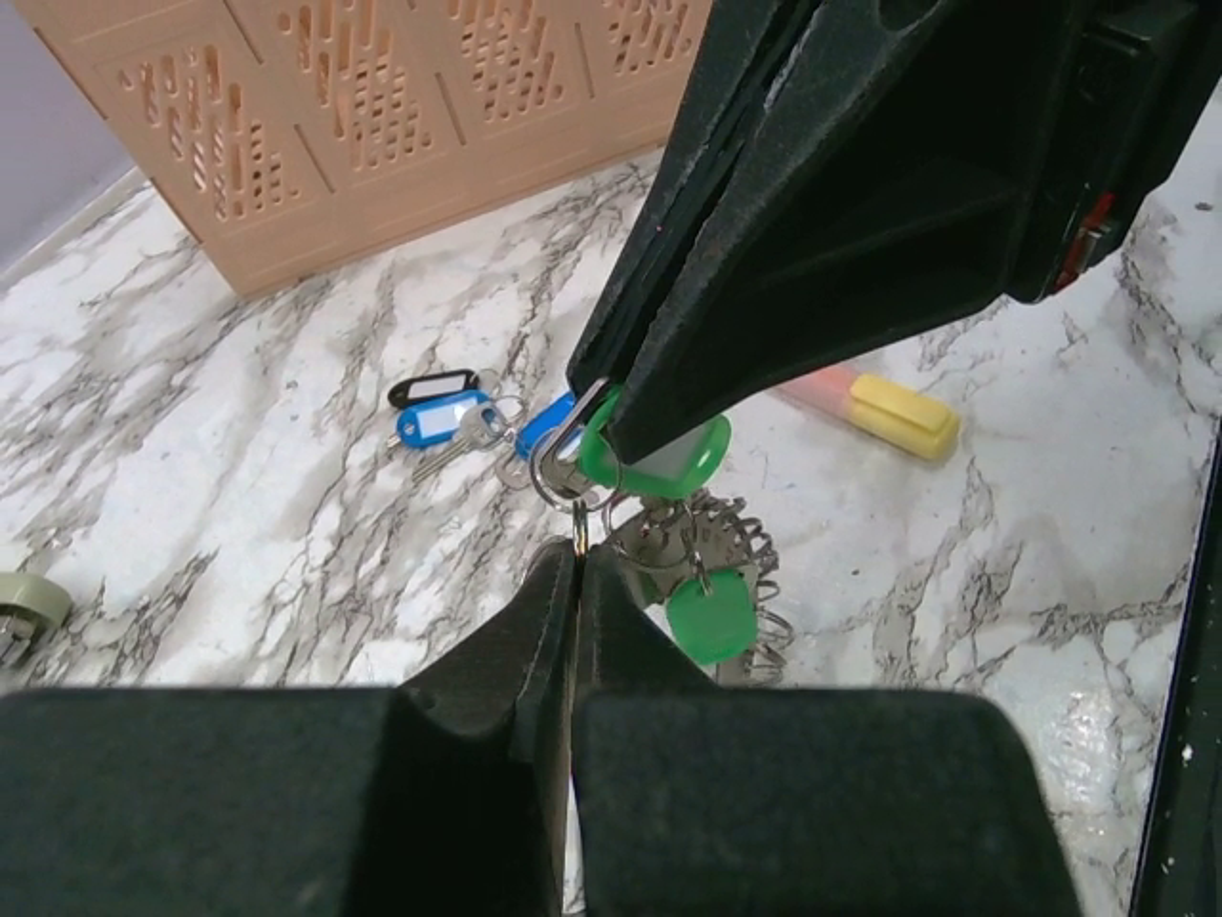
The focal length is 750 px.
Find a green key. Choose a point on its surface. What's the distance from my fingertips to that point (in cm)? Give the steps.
Where the fingertips would meet: at (583, 562), depth ≈ 14.9 cm
Green key: at (715, 625), depth ≈ 19.0 cm
Ahead = object depth - fingertip depth = 19.0 - 14.9 = 4.1 cm
Right of the fingertips ≈ 3.1 cm
Down from the fingertips ≈ 2.1 cm
Straight-line distance = √(ahead² + right² + down²) = √(4.1² + 3.1² + 2.1²) = 5.6 cm
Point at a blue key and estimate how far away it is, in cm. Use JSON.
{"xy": [426, 425], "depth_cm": 36.7}
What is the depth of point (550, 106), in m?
0.43
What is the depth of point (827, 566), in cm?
29.4
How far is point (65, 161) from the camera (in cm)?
56.7
